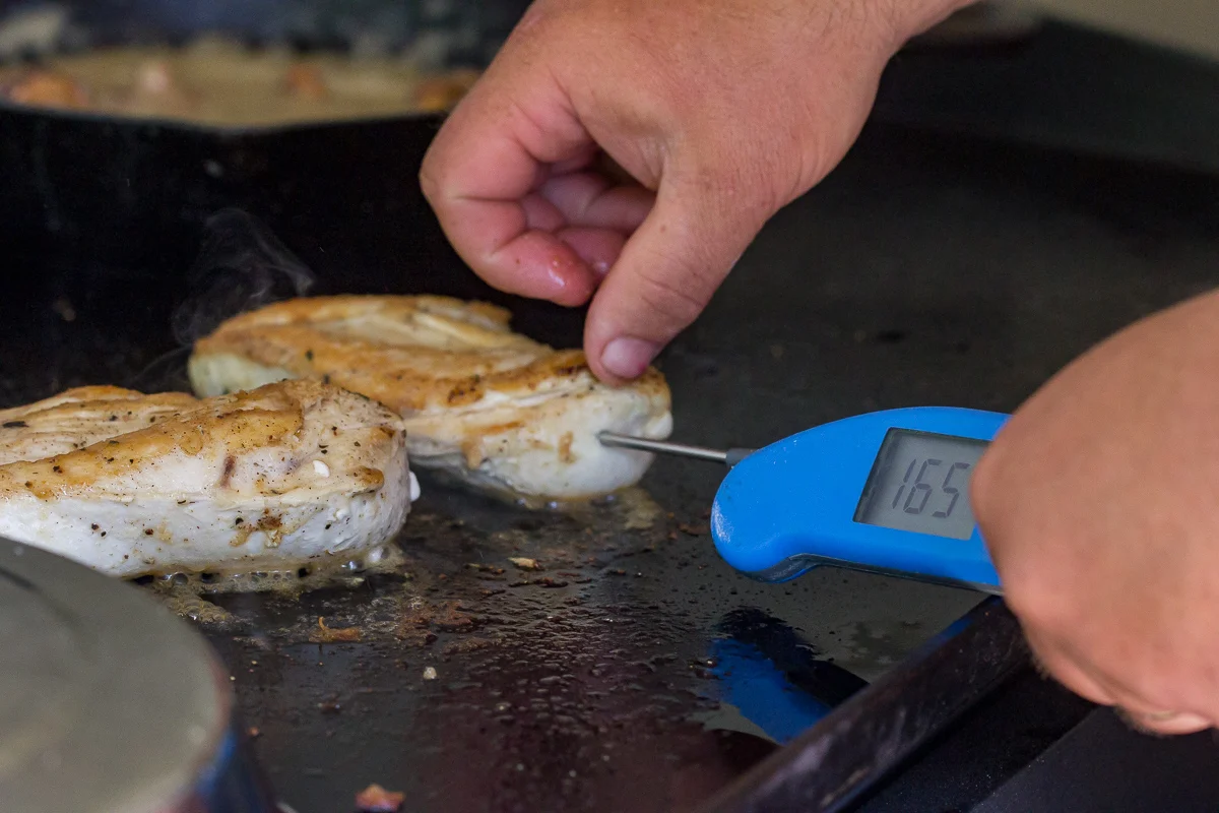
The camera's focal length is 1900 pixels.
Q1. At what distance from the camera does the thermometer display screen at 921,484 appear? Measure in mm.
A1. approximately 481 mm

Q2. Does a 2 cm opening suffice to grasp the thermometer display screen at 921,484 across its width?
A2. nope

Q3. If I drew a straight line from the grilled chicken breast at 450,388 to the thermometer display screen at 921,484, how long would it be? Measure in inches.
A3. approximately 6.4 in

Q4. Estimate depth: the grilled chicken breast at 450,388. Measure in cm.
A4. approximately 57.7 cm

